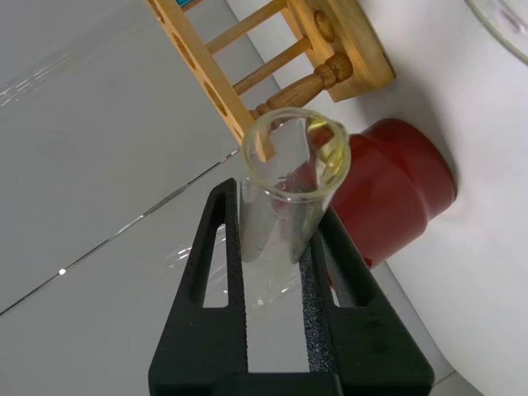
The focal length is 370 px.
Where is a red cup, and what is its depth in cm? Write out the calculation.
Location: (396, 190)
Endpoints: (357, 134), (420, 234)
Apparent span = √((420 - 357)² + (234 - 134)²) = 118 px
True span ≈ 7.1 cm
Depth = focal length · true span / apparent span = 370 · 7.1 / 118 = 22.3 cm
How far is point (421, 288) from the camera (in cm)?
39.9
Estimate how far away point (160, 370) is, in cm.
7.0
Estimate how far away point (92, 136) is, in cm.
40.0
